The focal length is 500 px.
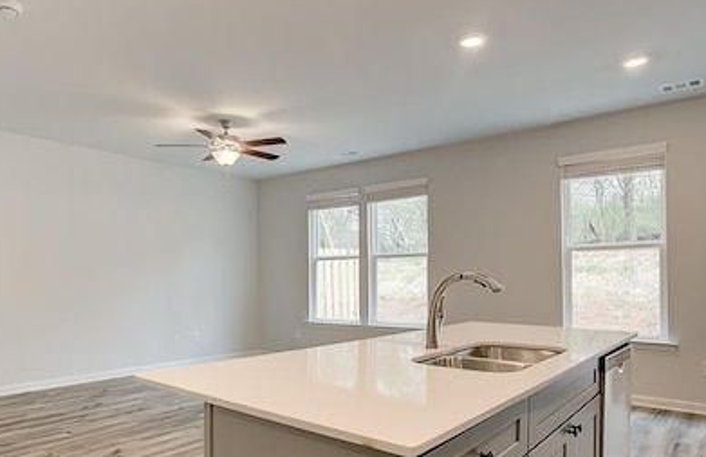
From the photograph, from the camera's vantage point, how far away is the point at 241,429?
1278mm

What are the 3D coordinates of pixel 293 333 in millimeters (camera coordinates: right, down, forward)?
(-850, 1494, 6921)

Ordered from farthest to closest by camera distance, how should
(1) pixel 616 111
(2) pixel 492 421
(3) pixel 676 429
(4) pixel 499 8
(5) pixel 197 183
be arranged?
(5) pixel 197 183 → (1) pixel 616 111 → (3) pixel 676 429 → (4) pixel 499 8 → (2) pixel 492 421

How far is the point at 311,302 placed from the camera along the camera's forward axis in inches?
268

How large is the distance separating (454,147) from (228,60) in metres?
2.97

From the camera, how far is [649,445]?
337cm

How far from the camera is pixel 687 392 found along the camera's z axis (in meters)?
4.19

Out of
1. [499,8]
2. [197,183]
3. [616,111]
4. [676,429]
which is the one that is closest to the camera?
[499,8]

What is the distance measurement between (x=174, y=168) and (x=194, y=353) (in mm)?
2370

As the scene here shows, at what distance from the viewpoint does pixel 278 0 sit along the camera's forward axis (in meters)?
2.73

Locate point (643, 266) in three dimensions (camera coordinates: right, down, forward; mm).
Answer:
(2536, 355, 4499)

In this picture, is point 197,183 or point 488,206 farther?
point 197,183

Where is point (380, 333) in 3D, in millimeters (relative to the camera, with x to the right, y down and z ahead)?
(323, 1315, 6123)

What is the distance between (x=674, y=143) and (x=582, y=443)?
3447 mm

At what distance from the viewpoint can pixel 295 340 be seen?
692 cm

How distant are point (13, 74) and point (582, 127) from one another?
467 centimetres

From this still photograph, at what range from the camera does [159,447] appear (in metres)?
3.28

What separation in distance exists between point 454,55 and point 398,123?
1.51m

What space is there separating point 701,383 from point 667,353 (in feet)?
1.08

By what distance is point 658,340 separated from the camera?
436cm

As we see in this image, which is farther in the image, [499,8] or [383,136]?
[383,136]

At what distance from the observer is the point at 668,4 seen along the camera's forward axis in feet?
9.43

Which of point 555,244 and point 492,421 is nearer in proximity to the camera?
point 492,421
